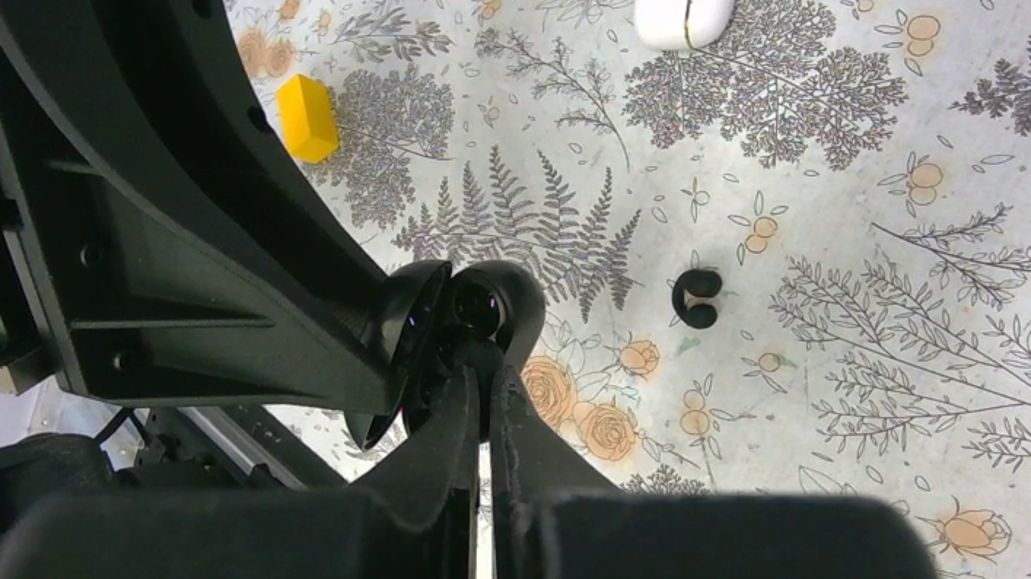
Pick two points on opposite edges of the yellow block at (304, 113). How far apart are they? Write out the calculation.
Actual size ≈ 5.7 cm
Edge pixels: (296, 76), (316, 161)
Size in the image = √((316 − 296)² + (161 − 76)²) = 87 px
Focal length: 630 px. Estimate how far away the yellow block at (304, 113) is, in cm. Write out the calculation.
Depth = focal length × actual size ÷ size in the image = 630 × 5.7 ÷ 87 = 41.3 cm
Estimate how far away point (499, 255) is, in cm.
34.9
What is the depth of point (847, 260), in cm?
25.6
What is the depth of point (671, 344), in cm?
29.3
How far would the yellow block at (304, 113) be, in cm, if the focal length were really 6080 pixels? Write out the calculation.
Depth = focal length × actual size ÷ size in the image = 6080 × 5.7 ÷ 87 = 398.3 cm
